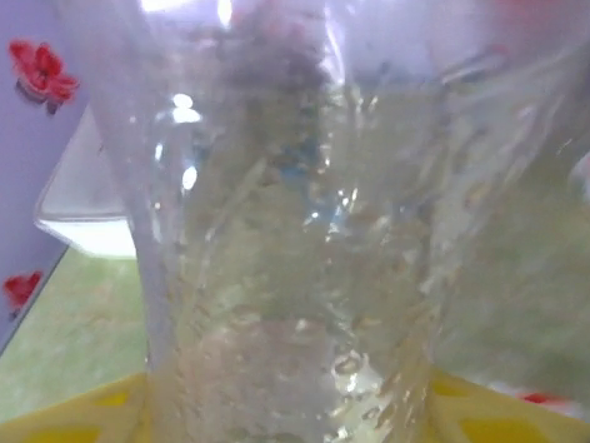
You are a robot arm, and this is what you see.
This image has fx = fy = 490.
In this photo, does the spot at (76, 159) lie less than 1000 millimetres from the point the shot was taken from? Yes.
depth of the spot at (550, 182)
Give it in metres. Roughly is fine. About 0.43 metres from the camera.
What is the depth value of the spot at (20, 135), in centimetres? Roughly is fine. Roughly 69 centimetres.
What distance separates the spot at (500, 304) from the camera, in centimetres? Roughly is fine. It's roughly 40 centimetres from the lens.
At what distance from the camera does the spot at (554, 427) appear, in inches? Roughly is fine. The depth is 3 inches.
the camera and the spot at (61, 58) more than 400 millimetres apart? Yes.
